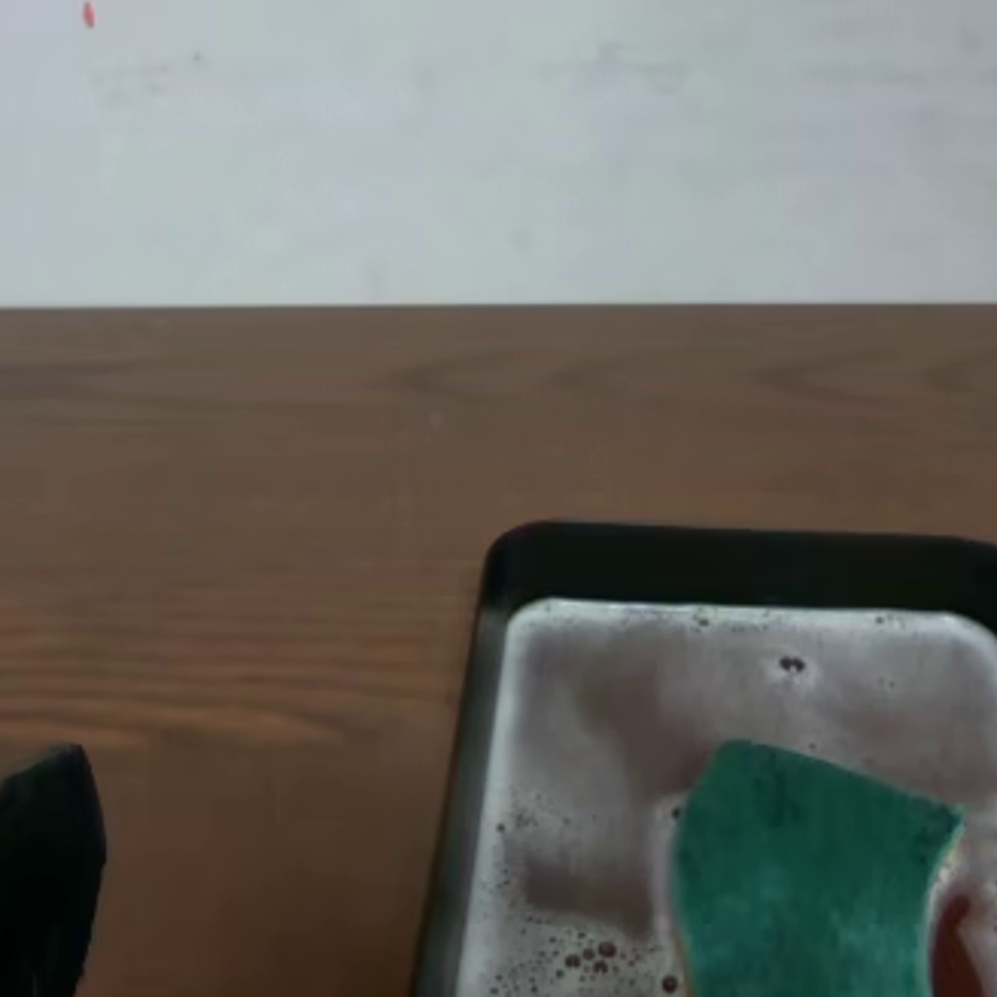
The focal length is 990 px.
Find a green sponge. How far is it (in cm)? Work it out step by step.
Position in the image: (810, 849)
Opposite edges: (672, 859), (929, 907)
Size in pixels = sqrt((929 - 672)^2 + (907 - 859)^2) = 261 px
Actual size: about 6.2 cm
Distance from the camera = focal length * actual size / size in pixels = 990 * 6.2 / 261 = 23.5 cm
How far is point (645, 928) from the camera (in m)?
0.249
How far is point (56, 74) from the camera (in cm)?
52.9
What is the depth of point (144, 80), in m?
0.533
